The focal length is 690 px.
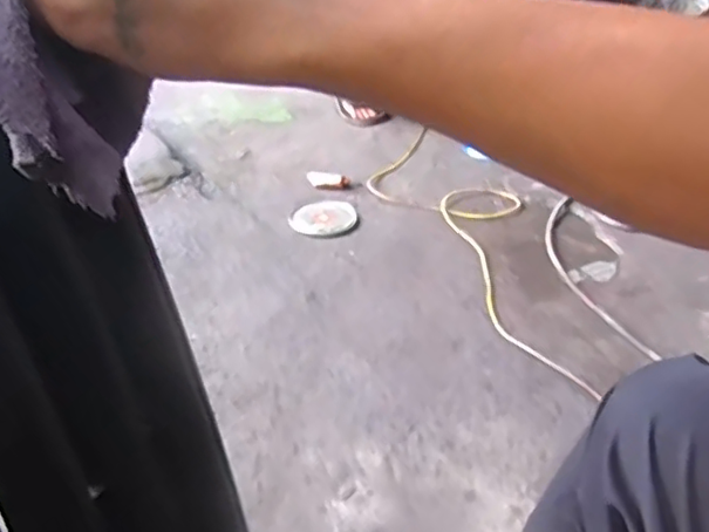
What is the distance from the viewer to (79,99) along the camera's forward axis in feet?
0.965

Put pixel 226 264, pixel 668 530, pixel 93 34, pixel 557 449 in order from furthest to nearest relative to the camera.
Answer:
pixel 226 264 → pixel 557 449 → pixel 668 530 → pixel 93 34

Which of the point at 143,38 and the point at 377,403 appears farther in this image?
the point at 377,403

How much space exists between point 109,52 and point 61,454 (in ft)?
0.549

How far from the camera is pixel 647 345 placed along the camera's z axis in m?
1.238

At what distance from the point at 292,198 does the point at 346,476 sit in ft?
2.567

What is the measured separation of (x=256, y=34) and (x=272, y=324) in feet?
3.501

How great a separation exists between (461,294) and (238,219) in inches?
21.93

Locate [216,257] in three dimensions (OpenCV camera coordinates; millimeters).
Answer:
(-298, -19, 1486)

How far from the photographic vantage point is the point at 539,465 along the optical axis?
106.7 cm

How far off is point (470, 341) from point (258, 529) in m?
0.508

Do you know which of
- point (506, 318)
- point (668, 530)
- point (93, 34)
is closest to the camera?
point (93, 34)

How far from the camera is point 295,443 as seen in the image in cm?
107.6

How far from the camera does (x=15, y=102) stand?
0.857ft

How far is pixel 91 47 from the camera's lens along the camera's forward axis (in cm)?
27.0

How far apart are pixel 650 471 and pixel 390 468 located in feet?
2.029

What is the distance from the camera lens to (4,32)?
0.254 m

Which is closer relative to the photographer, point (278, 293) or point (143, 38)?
point (143, 38)

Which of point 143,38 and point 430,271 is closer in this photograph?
point 143,38

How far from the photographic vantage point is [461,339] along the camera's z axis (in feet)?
4.188

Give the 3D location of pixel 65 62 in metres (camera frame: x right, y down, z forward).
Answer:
(-0.122, -0.086, 0.288)

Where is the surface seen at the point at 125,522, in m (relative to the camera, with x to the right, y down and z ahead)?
(-0.118, 0.132, 0.353)

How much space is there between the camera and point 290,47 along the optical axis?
0.265 meters
